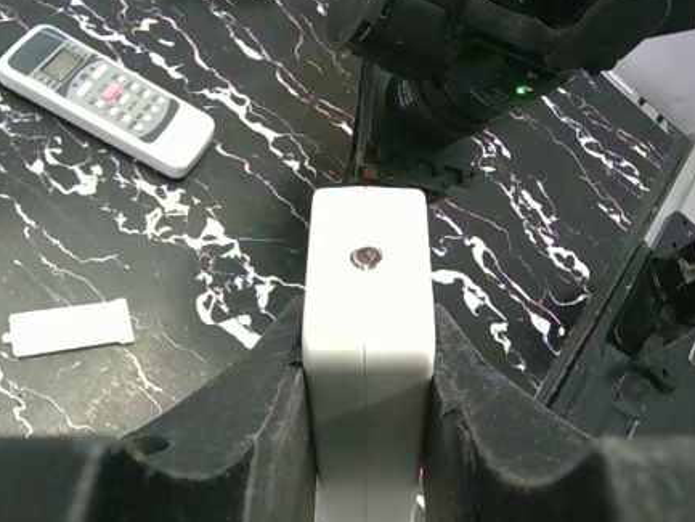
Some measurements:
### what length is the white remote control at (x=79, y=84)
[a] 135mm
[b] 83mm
[a]

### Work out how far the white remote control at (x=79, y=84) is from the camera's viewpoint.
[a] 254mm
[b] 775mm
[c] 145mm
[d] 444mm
[d]

